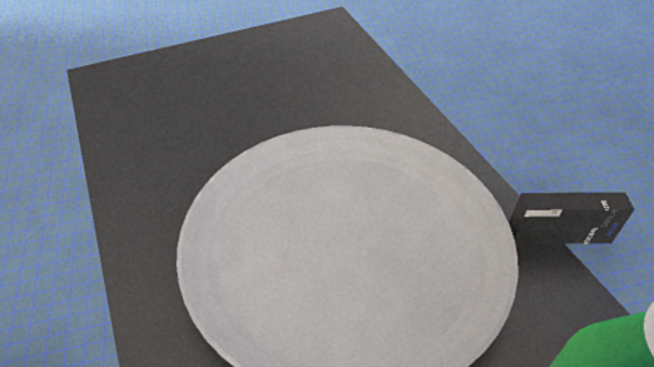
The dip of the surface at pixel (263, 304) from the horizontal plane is 0°.
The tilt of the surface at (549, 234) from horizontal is 90°.
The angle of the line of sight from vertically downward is 43°.
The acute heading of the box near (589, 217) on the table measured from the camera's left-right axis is 1°.
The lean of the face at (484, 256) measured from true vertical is 58°.
